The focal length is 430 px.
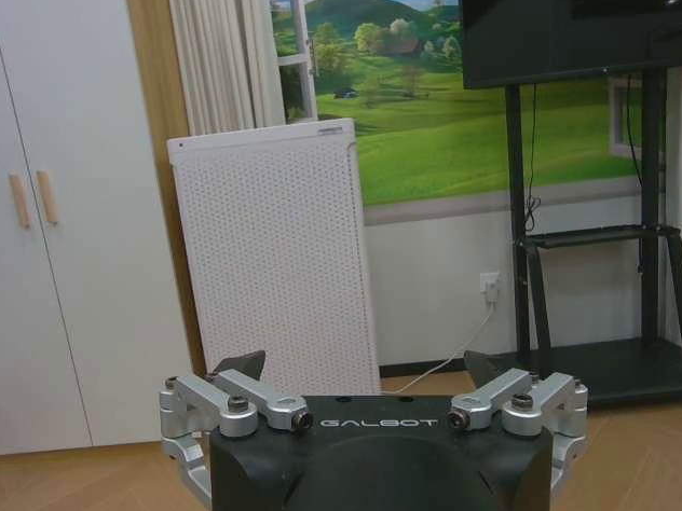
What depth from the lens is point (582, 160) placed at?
1.72 metres

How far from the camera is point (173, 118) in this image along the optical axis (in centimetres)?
147.1

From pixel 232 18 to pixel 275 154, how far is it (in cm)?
67.1

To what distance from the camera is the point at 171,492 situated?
1.29 meters

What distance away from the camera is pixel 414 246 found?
180.5 centimetres

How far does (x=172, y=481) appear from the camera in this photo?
1.33 meters

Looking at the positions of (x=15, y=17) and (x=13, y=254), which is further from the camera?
(x=13, y=254)

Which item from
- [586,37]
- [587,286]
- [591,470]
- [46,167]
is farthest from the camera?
[587,286]

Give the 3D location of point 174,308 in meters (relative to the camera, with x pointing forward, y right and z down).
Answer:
(1.364, -0.535, 0.172)

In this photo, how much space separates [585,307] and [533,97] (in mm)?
915

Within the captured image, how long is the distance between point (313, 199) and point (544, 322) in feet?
3.09

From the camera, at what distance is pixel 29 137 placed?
1286 mm

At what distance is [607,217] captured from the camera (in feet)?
5.76

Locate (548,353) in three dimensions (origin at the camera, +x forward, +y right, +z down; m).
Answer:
(1.513, 0.748, 0.352)

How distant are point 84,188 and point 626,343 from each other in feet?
6.93

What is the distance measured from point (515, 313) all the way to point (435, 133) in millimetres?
843

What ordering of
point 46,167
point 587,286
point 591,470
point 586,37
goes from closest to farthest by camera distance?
point 591,470 < point 46,167 < point 586,37 < point 587,286

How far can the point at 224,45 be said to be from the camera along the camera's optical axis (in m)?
1.56

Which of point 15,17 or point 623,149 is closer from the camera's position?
point 15,17

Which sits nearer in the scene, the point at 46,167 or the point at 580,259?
the point at 46,167

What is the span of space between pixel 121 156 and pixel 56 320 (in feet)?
1.92

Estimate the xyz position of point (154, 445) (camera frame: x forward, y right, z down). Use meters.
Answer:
(1.454, -0.643, 0.659)

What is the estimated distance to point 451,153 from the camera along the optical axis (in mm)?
1737
